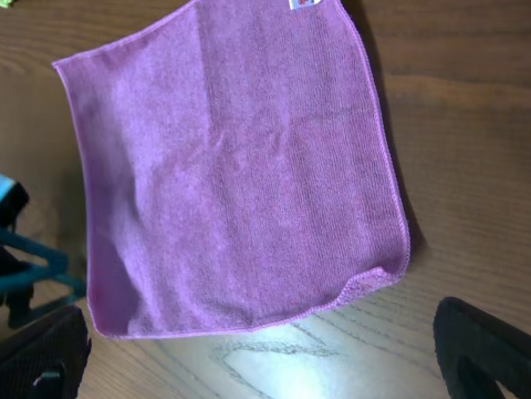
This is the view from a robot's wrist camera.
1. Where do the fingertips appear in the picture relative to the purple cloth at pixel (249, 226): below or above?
Below
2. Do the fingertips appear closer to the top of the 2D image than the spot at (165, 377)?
Yes
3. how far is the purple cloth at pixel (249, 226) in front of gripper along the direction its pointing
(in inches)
7.5 inches
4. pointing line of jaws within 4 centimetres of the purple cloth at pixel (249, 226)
No
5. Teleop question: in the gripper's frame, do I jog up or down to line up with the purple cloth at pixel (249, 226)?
Down
